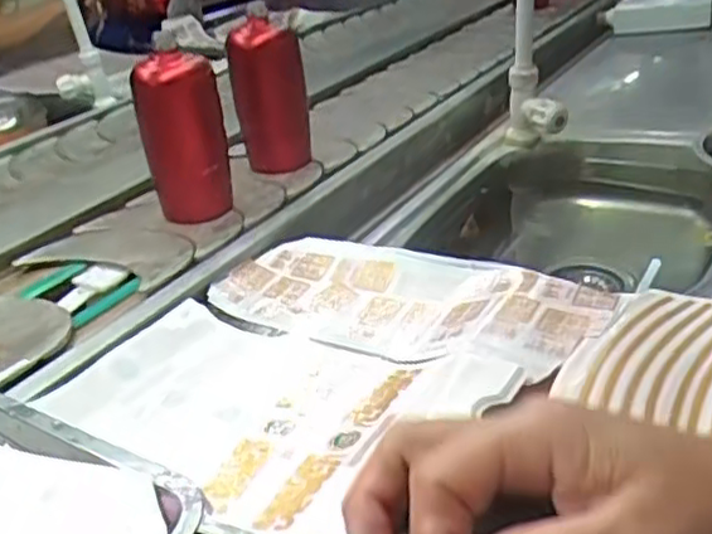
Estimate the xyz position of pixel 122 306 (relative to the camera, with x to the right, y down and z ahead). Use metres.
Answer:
(-0.204, 0.035, 0.709)

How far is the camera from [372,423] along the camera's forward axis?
0.525 meters

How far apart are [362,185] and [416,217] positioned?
0.350ft

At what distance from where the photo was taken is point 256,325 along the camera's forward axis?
0.689 metres

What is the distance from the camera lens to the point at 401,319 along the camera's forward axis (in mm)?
654

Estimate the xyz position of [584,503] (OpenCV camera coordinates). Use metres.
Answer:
(0.065, 0.068, 0.231)

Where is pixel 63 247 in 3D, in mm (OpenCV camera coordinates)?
(-307, -21, 851)

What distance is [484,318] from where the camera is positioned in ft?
1.996

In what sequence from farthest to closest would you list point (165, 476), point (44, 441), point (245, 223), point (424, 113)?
point (424, 113) → point (245, 223) → point (44, 441) → point (165, 476)

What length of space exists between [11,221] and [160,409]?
0.450 m

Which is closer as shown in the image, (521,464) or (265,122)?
(521,464)

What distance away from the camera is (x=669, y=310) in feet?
1.939

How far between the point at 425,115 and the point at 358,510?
0.985m

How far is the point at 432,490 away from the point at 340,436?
294 mm

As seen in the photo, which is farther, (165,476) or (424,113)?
(424,113)

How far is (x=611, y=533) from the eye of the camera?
212mm

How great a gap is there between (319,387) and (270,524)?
0.470 ft

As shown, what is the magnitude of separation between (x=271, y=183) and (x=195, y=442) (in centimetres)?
46.2

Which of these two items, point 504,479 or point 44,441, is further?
point 44,441

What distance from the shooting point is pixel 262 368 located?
62.8 centimetres

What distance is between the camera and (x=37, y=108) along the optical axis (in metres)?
1.584

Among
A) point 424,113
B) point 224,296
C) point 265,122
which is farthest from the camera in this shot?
point 424,113

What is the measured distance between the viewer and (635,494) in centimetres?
21.9
